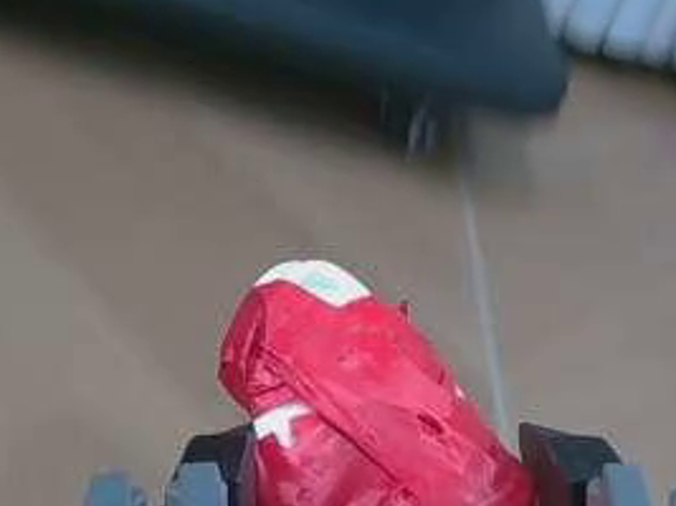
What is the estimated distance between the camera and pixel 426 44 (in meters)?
0.543

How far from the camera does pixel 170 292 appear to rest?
44.4 centimetres

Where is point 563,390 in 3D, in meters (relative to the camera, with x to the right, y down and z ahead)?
(0.108, 0.066, 0.476)

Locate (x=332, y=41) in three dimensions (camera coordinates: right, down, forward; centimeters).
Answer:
(-0.3, -11.5, 53.9)

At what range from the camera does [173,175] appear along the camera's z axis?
1.706ft

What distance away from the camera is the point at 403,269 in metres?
0.516

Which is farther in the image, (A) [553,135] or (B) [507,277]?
(A) [553,135]

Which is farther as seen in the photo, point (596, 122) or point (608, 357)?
point (596, 122)

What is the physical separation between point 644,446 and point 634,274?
15.6 cm

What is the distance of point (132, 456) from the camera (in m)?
0.363

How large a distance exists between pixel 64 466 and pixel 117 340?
0.231 ft

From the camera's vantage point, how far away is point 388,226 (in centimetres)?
54.8

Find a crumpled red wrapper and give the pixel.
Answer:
(370,426)

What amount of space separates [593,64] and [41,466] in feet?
2.177

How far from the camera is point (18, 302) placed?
408 millimetres

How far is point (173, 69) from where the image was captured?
0.617 metres

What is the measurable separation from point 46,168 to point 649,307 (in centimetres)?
33.9

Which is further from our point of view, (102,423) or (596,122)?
(596,122)
